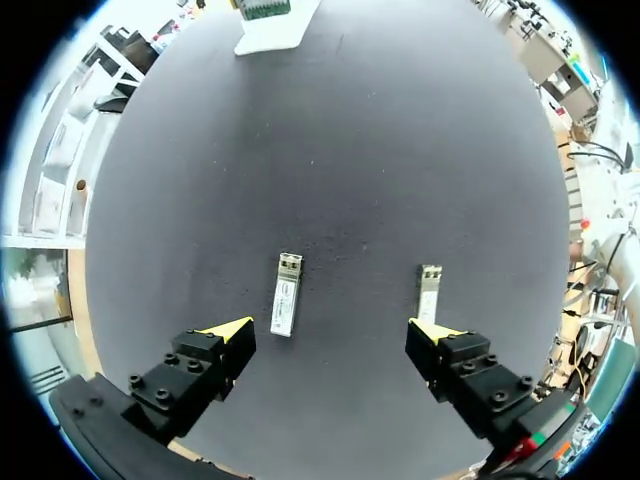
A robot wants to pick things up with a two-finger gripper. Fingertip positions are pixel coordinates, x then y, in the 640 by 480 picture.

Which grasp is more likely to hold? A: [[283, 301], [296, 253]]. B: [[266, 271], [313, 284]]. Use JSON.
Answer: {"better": "B", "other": "finger_hits_object"}

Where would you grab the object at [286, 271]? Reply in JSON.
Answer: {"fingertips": [[261, 289], [314, 300]]}

